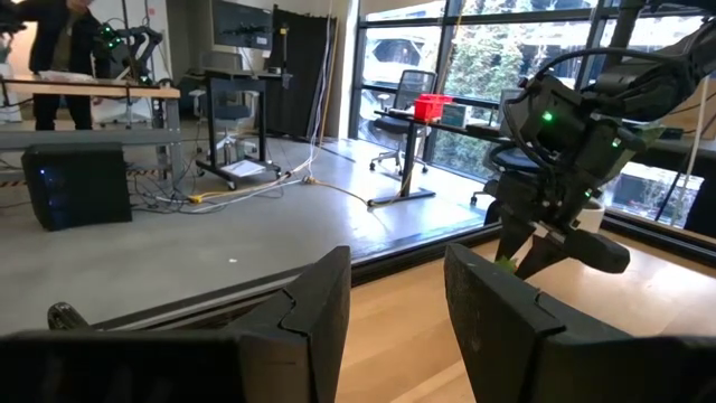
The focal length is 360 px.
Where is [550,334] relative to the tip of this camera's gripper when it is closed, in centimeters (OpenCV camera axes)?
(2.1, 0.2, -5.1)

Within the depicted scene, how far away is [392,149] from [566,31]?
219.9cm

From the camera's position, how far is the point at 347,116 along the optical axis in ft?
16.064

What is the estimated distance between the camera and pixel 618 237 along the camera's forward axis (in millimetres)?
662

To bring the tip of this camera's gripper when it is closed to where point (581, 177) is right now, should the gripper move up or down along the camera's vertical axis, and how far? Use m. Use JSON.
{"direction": "up", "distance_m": 0.049}

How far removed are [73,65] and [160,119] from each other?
700 millimetres

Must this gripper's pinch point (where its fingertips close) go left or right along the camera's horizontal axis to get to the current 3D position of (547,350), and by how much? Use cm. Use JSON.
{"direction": "right", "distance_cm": 1.8}

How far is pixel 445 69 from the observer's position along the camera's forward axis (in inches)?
152.64

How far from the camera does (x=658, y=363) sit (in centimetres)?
3.6

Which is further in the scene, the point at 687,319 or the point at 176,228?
the point at 176,228

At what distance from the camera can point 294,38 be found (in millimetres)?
4320

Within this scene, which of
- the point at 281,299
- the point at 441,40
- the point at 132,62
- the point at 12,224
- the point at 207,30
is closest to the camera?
the point at 281,299

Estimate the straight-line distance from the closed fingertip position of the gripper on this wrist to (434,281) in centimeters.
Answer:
36.9

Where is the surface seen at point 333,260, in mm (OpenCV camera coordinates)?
(-7, 15, 96)

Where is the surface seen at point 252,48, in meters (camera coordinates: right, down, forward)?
(-0.920, -1.316, 3.035)

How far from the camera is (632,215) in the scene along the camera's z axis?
72.1 centimetres

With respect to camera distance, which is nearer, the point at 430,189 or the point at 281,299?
the point at 281,299

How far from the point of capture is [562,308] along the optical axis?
0.222 ft

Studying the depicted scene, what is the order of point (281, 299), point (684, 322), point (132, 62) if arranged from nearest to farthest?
point (281, 299) → point (684, 322) → point (132, 62)

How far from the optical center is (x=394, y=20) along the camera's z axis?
4197 millimetres

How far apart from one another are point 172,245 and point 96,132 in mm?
938

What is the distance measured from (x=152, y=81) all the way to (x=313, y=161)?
1.792 m

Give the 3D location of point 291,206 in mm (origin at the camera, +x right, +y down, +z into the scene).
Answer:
(-545, 12, 2822)

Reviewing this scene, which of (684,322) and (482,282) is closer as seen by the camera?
(482,282)

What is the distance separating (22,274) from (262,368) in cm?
236.7

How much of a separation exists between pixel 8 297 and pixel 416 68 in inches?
138.60

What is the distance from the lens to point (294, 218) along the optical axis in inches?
103.33
